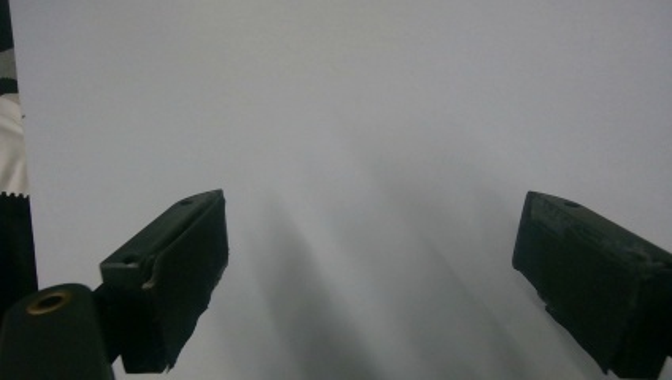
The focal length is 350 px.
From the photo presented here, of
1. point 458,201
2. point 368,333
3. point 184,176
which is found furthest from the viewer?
point 184,176

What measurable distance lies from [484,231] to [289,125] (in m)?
0.100

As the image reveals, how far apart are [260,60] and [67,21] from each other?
168 millimetres

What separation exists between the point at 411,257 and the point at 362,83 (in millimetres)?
96

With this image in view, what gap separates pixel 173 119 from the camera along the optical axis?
7.15 inches

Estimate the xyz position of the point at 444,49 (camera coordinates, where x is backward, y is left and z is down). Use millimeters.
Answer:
(-185, -59, -75)

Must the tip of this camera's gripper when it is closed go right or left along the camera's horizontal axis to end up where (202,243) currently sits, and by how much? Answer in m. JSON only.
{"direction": "left", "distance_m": 0.039}

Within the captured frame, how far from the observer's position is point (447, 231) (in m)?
0.131

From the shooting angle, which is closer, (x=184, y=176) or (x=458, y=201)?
(x=458, y=201)

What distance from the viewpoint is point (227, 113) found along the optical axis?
0.179 m

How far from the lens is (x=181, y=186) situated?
15.8cm

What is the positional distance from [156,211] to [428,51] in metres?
0.159

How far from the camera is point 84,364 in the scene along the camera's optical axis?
48 millimetres

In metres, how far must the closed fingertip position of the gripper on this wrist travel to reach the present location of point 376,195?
0.032

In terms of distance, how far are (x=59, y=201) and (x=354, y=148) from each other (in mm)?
142

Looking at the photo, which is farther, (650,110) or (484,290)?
(650,110)

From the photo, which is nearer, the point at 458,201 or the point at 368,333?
the point at 368,333

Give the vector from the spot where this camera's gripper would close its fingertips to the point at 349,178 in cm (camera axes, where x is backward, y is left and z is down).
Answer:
(-3.7, 0.3, -1.2)

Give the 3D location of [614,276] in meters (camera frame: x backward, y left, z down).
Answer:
(-0.063, -0.052, 0.016)

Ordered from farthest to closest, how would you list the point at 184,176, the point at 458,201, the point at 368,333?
the point at 184,176 > the point at 458,201 > the point at 368,333

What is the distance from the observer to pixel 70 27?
0.803ft

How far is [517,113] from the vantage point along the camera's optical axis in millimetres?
156

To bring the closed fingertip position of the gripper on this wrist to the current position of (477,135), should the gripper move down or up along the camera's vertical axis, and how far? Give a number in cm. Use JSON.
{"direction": "up", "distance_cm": 3.1}

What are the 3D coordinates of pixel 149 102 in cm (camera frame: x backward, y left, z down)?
(-19.2, 10.4, -4.9)

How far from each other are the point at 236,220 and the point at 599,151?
153mm

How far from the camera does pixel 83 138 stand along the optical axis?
0.600 ft

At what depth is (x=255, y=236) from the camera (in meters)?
0.140
